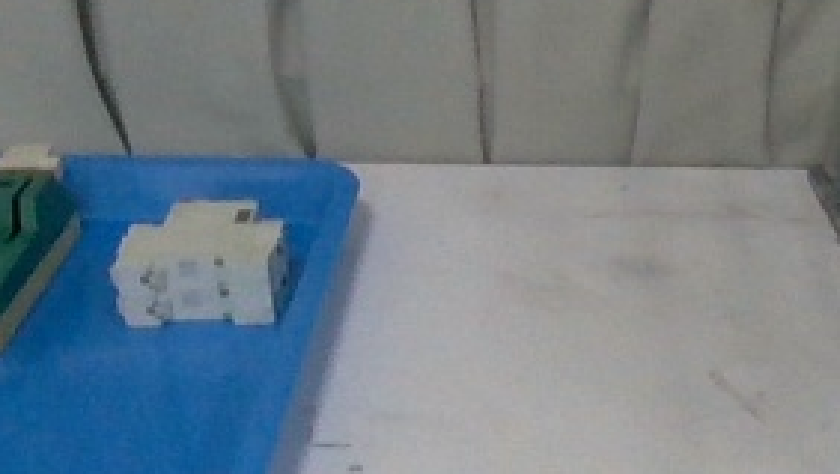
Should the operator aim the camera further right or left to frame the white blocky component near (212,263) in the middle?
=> left
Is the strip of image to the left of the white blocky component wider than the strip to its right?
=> no
